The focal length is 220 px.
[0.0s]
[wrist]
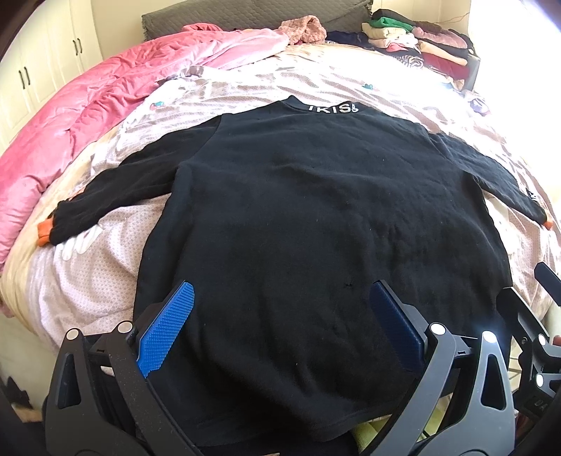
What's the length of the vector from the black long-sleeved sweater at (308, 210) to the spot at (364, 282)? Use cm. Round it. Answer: 9 cm
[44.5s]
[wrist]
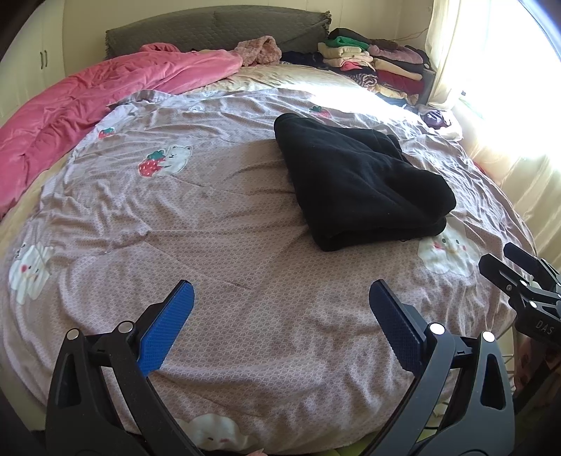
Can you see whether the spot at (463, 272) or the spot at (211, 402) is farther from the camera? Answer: the spot at (463, 272)
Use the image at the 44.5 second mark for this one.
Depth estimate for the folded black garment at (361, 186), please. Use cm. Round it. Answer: 20 cm
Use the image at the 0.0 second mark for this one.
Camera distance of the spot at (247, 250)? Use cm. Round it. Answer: 18 cm
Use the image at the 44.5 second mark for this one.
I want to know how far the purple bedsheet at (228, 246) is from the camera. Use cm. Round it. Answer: 21 cm
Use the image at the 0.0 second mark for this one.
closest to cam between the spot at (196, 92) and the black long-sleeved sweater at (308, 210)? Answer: the black long-sleeved sweater at (308, 210)
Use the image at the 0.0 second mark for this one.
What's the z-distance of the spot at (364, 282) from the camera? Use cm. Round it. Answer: 17 cm
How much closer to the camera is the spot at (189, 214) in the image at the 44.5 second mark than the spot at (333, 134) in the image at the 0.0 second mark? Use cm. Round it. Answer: 6 cm
